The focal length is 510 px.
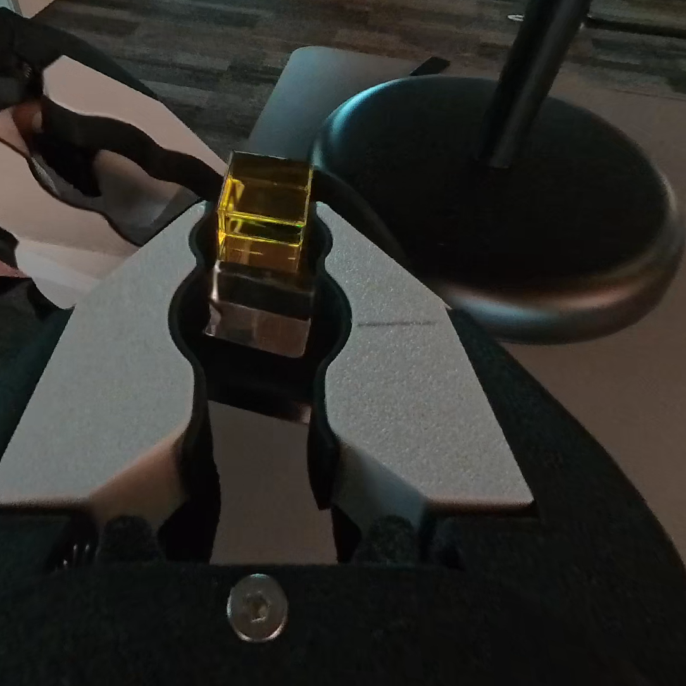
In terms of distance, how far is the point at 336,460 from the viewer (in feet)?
0.248

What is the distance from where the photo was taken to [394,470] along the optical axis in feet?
0.239

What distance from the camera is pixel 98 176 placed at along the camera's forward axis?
18.6 centimetres

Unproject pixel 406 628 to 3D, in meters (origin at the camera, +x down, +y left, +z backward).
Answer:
(0.026, -0.005, -0.056)

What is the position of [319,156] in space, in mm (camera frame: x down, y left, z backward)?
(-130, 17, -337)

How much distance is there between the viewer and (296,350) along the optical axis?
0.561 ft

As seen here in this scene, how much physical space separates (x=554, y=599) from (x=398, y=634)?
0.019 m

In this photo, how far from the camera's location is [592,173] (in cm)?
34.7

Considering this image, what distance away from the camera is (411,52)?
2118 mm

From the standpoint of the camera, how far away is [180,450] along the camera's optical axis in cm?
7.1

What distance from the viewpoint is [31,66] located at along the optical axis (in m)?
0.156

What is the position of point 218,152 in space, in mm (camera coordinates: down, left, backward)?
(-650, 425, -1602)

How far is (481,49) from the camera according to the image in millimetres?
2189

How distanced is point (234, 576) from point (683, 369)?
1.049 feet
